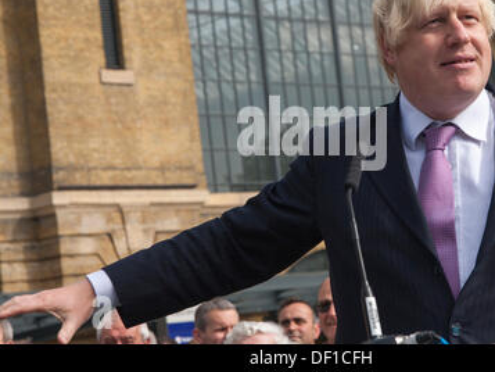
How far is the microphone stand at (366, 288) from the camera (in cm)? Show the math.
Opposite edges: (353, 156), (442, 343)
True size: about 37.3 cm
Apparent size = sqrt((442 - 353)^2 + (343 - 156)^2) = 207 px
Focal length: about 1200 px
Depth = focal length * true size / apparent size = 1200 * 37.3 / 207 = 216.2 cm
